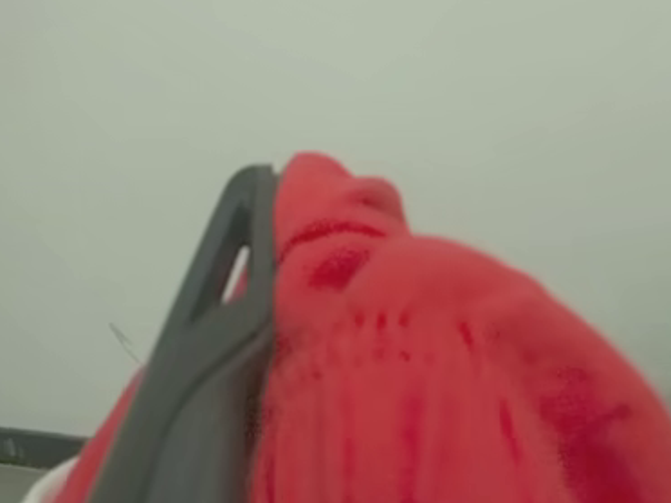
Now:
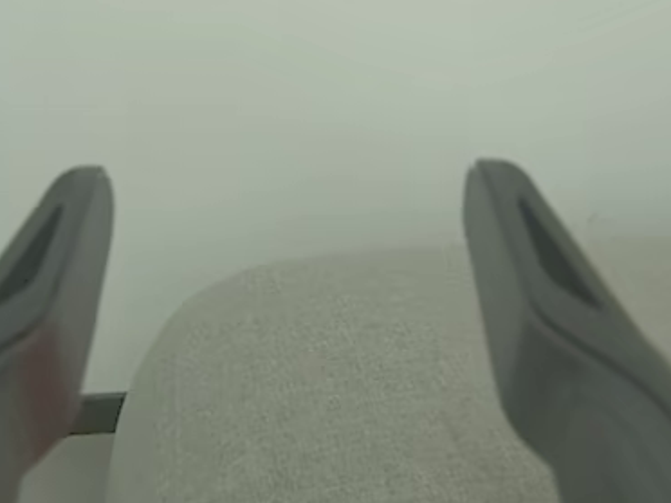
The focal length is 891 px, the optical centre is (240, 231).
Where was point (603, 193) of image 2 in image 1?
out of view
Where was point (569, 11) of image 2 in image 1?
out of view
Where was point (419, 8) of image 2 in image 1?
out of view
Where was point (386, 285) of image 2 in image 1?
out of view
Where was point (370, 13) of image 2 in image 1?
out of view
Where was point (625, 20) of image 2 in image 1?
out of view
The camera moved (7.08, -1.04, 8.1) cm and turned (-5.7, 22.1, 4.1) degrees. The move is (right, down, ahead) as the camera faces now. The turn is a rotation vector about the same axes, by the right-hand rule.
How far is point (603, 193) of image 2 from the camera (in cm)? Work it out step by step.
In image 1: out of view, so can't triangulate
Depth by eye ≈ 82.4 cm
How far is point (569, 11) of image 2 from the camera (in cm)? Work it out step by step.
In image 1: out of view, so can't triangulate
Depth by eye ≈ 72.8 cm
